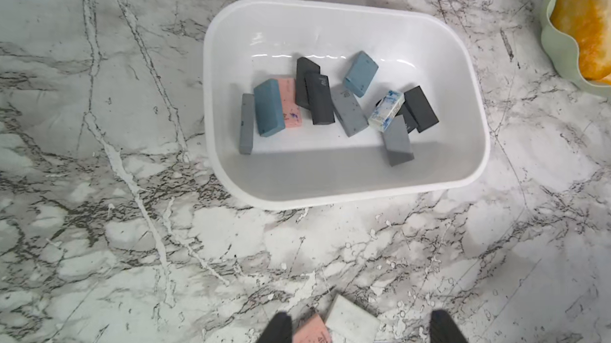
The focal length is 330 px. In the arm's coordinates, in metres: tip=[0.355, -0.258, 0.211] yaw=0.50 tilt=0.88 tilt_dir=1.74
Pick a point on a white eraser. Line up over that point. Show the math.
White eraser: pixel (350, 321)
Spot straight below the gripper: (268, 287)
Offset right in the image ~ 0.066 m
Offset up in the image ~ -0.025 m
Image right, in the arm's axes = (cos(yaw), sin(yaw)) = (cos(0.50), sin(0.50)) = (0.878, 0.479)
Image up, in the arm's axes = (-sin(yaw), cos(yaw)) = (-0.479, 0.878)
Move = offset right * image right + offset up * image up = 0.066 * (0.878, 0.479) + (-0.025) * (-0.479, 0.878) = (0.070, 0.010) m
Goal = tip + move = (0.355, -0.258) + (0.070, 0.010) = (0.425, -0.248) m
Length of the move = sqrt(0.070**2 + 0.010**2) = 0.071 m
Lined up before moving (within 0.02 m)? 0.071 >= 0.02, so no
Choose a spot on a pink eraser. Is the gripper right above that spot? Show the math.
Pink eraser: pixel (287, 84)
Spot straight below the gripper: (268, 287)
Offset right in the image ~ 0.002 m
Offset up in the image ~ 0.164 m
Image right, in the arm's axes = (cos(yaw), sin(yaw)) = (cos(0.50), sin(0.50)) = (0.878, 0.479)
Image up, in the arm's axes = (-sin(yaw), cos(yaw)) = (-0.479, 0.878)
Move = offset right * image right + offset up * image up = 0.002 * (0.878, 0.479) + 0.164 * (-0.479, 0.878) = (-0.077, 0.145) m
Goal = tip + move = (0.355, -0.258) + (-0.077, 0.145) = (0.278, -0.113) m
Length of the move = sqrt((-0.077)**2 + 0.145**2) = 0.164 m
Lined up (within 0.02 m)? 0.164 >= 0.02, so no
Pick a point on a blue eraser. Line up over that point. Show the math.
Blue eraser: pixel (363, 69)
Spot straight below the gripper: (268, 287)
Offset right in the image ~ 0.075 m
Offset up in the image ~ 0.190 m
Image right, in the arm's axes = (cos(yaw), sin(yaw)) = (cos(0.50), sin(0.50)) = (0.878, 0.479)
Image up, in the arm's axes = (-sin(yaw), cos(yaw)) = (-0.479, 0.878)
Move = offset right * image right + offset up * image up = 0.075 * (0.878, 0.479) + 0.190 * (-0.479, 0.878) = (-0.025, 0.203) m
Goal = tip + move = (0.355, -0.258) + (-0.025, 0.203) = (0.330, -0.055) m
Length of the move = sqrt((-0.025)**2 + 0.203**2) = 0.205 m
Lined up before moving (within 0.02 m)? 0.205 >= 0.02, so no
